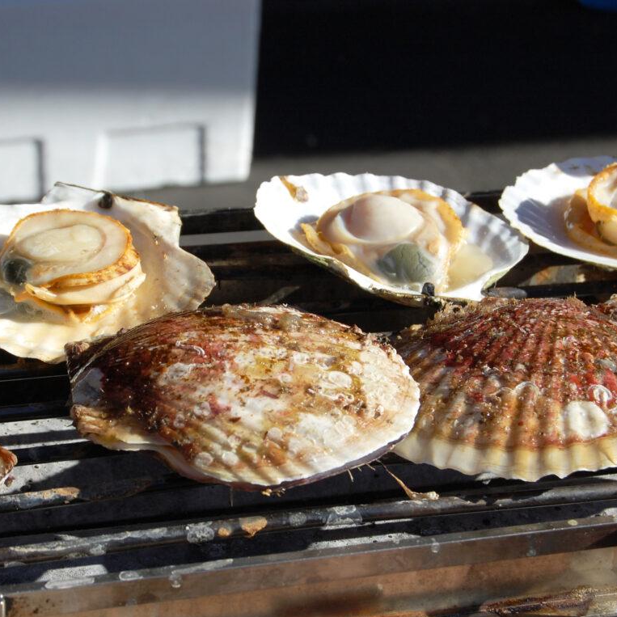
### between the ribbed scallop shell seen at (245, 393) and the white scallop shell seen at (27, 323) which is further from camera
white scallop shell

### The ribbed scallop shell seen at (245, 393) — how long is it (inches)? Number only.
4

